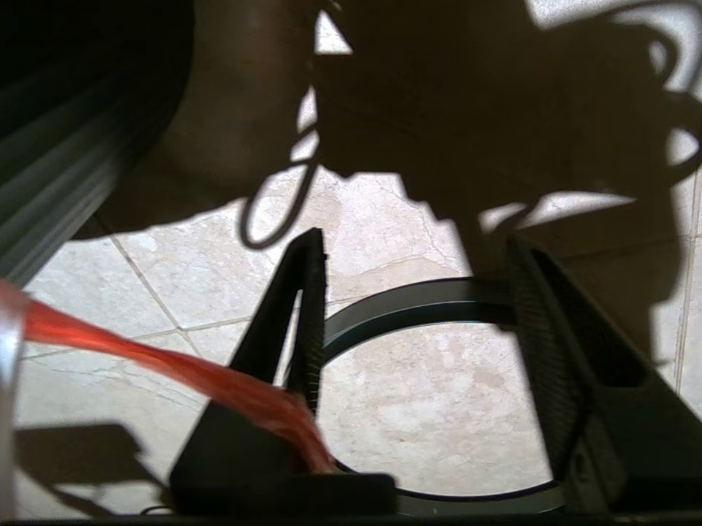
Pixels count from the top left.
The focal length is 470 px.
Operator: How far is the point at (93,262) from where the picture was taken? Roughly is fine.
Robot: 29 cm
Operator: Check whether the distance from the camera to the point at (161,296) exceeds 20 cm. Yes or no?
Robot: Yes
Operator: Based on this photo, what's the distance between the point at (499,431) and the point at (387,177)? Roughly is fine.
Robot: 22 cm
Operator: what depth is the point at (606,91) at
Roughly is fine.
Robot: 20 cm
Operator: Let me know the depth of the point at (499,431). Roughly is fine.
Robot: 34 cm
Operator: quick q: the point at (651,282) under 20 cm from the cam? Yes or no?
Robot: No
